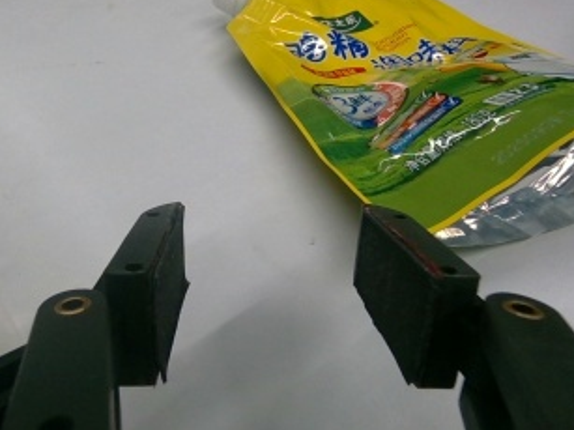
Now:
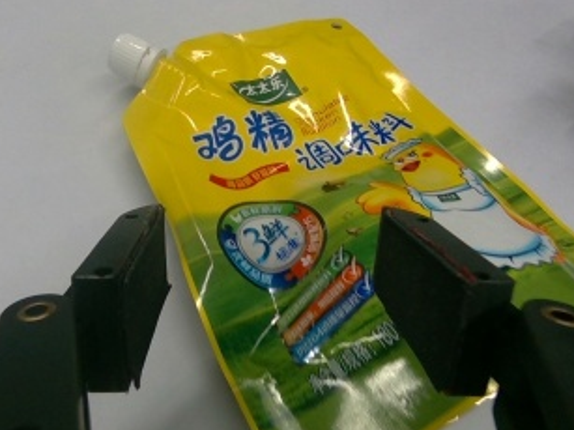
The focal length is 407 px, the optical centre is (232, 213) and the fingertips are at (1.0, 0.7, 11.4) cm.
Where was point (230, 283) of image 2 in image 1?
[327, 118]
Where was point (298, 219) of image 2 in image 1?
[380, 91]
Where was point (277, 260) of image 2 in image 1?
[364, 114]
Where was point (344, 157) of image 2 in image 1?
[416, 64]
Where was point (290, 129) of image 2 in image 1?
[366, 45]
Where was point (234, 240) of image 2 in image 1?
[326, 99]
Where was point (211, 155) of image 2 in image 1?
[300, 56]
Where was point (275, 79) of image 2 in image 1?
[349, 17]
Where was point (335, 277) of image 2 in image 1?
[421, 105]
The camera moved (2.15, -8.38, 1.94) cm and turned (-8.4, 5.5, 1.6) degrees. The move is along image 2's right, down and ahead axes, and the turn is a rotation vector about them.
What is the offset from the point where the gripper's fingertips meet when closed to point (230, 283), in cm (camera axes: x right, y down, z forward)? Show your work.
In image 1: (327, 118)
Lens distortion: small
Corrected for the turn = (327, 118) rotated by (8.4, -5.5, -1.6) degrees = (286, 52)
Shift in y = 52 - 283 = -231 px
Pixels from centre = 52 - 213 = -161 px
Depth = (focal length × move down - pixels from centre × move ahead) / shift = (407 × (-8.38) - (-161) × 1.94) / (-231) = (-3410.66 - (-312.34)) / (-231) = -3098.32 / (-231) = 13.4 cm
Right of the camera = (x - centre x) × depth / focal length = (230 - 232) × 13.4 / 407 = -0.1 cm
Down from the camera = (y - centre y) × depth / focal length = (283 - 213) × 13.4 / 407 = 2.3 cm
From the fingertips = (right, down, depth) - fingertips = (-0.1, 2.3, 13.4) - (1.0, 0.7, 11.4) = (-1.1, 1.6, 2.0) cm
Between the fingers? no
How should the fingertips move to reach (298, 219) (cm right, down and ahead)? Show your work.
In image 1: (380, 91)
Lens distortion: small
Corrected for the turn = (380, 91) rotated by (8.4, -5.5, -1.6) degrees = (340, 24)
Shift in y = 24 - 219 = -195 px
Pixels from centre = 24 - 213 = -189 px
Depth = (focal length × move down - pixels from centre × move ahead) / shift = (407 × (-8.38) - (-189) × 1.94) / (-195) = (-3410.66 - (-366.66)) / (-195) = -3044 / (-195) = 15.6 cm
Right of the camera = (x - centre x) × depth / focal length = (298 - 232) × 15.6 / 407 = 2.5 cm
Down from the camera = (y - centre y) × depth / focal length = (219 - 213) × 15.6 / 407 = 0.2 cm
From the fingertips = (right, down, depth) - fingertips = (2.5, 0.2, 15.6) - (1.0, 0.7, 11.4) = (1.5, -0.5, 4.2) cm
Between the fingers? no
